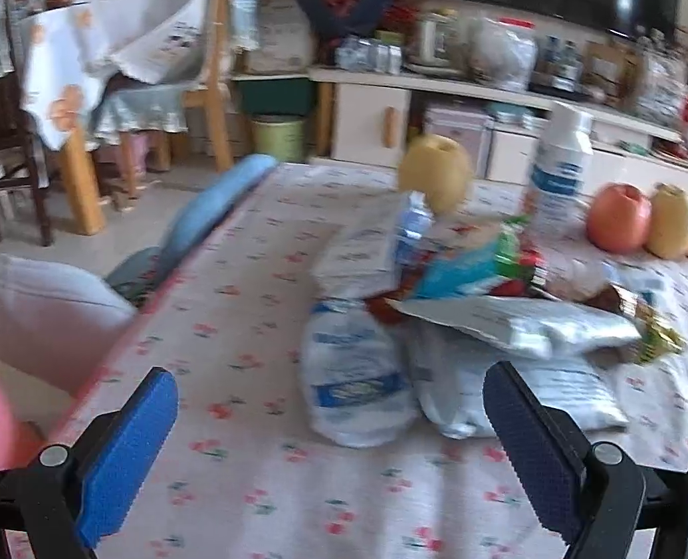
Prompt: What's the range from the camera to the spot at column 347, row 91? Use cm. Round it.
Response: 127

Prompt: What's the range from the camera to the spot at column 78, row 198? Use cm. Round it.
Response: 112

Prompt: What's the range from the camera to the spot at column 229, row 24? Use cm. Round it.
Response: 108

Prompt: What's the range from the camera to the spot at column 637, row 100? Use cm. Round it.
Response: 113

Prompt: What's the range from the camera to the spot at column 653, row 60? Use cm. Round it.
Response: 102

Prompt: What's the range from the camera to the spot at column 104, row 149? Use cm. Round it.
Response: 135

